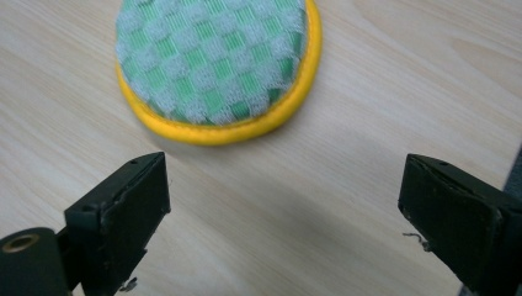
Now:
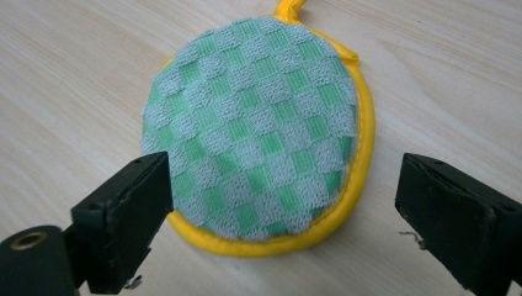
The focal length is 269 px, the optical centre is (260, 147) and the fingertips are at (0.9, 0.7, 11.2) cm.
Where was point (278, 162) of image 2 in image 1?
[239, 55]
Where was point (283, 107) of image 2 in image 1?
[244, 13]
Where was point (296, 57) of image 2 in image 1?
out of view
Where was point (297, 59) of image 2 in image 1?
out of view
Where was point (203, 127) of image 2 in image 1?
[173, 30]
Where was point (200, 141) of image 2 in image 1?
[170, 41]
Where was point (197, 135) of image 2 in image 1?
[168, 36]
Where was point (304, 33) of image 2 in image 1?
out of view
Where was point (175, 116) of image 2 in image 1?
[147, 21]
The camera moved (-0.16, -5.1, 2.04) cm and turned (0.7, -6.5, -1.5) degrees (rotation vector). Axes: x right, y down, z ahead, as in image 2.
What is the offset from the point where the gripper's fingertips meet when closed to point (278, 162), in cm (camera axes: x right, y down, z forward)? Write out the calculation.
Same point in image 1: (239, 55)
Lens distortion: small
Without the rotation = (239, 55) rotated by (-0.7, 6.5, 1.5) degrees = (272, 59)
Shift in y = 59 - 162 = -103 px
Pixels from centre = 59 - 147 = -88 px
Depth = (focal length × move down - pixels from centre × move ahead) / shift = (269 × (-5.1) - (-88) × 2.04) / (-103) = (-1371.9 - (-179.52)) / (-103) = -1192.38 / (-103) = 11.6 cm
Right of the camera = (x - centre x) × depth / focal length = (278 - 260) × 11.6 / 269 = 0.8 cm
Down from the camera = (y - centre y) × depth / focal length = (162 - 147) × 11.6 / 269 = 0.6 cm
From the fingertips = (right, down, depth) - fingertips = (0.8, 0.6, 11.6) - (0.9, 0.7, 11.2) = (-0.1, -0.1, 0.4) cm
Between the fingers? yes
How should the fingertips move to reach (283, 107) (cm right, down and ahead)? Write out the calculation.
Same point in image 1: (244, 13)
Lens distortion: small
Without the rotation = (244, 13) rotated by (-0.7, 6.5, 1.5) degrees = (278, 17)
Shift in y = 17 - 107 = -90 px
Pixels from centre = 17 - 147 = -130 px
Depth = (focal length × move down - pixels from centre × move ahead) / shift = (269 × (-5.1) - (-130) × 2.04) / (-90) = (-1371.9 - (-265.2)) / (-90) = -1106.7 / (-90) = 12.3 cm
Right of the camera = (x - centre x) × depth / focal length = (283 - 260) × 12.3 / 269 = 1.1 cm
Down from the camera = (y - centre y) × depth / focal length = (107 - 147) × 12.3 / 269 = -1.8 cm
From the fingertips = (right, down, depth) - fingertips = (1.1, -1.8, 12.3) - (0.9, 0.7, 11.2) = (0.2, -2.5, 1.1) cm
Between the fingers? no
